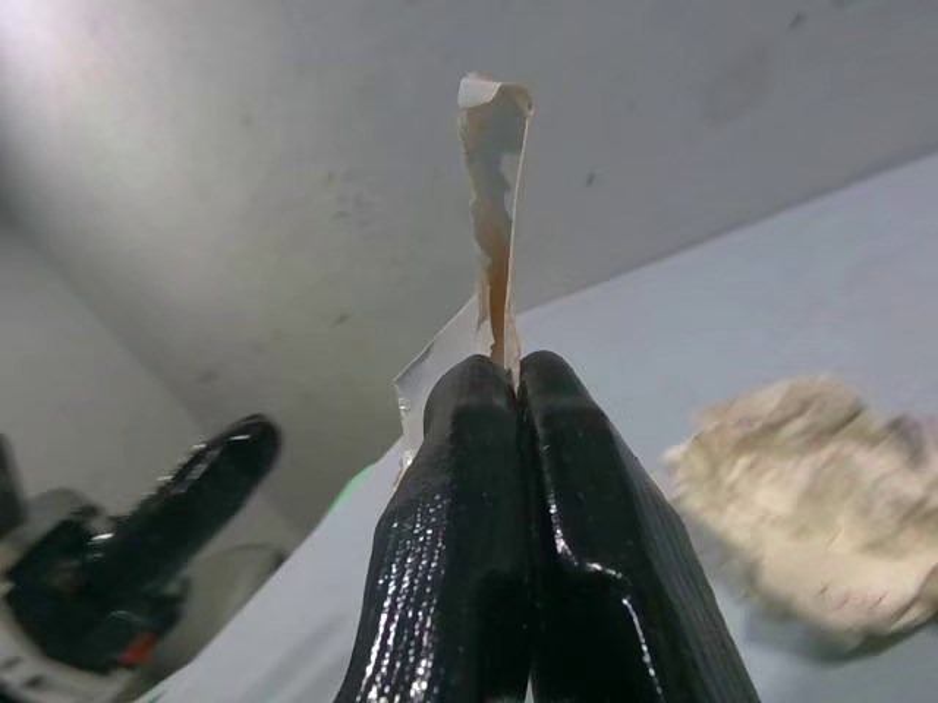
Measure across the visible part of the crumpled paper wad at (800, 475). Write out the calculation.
True size ≈ 11.8 cm
Edge pixels: (800, 377), (800, 656)
Size in pixels = 656 - 377 = 279 px
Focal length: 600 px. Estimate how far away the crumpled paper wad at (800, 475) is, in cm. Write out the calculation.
Distance from the camera = focal length · true size / size in pixels = 600 · 11.8 / 279 = 25.4 cm
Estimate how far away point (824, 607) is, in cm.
20.4
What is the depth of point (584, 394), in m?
0.082
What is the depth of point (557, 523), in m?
0.062
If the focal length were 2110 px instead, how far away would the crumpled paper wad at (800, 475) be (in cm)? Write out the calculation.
Distance from the camera = focal length · true size / size in pixels = 2110 · 11.8 / 279 = 89.2 cm
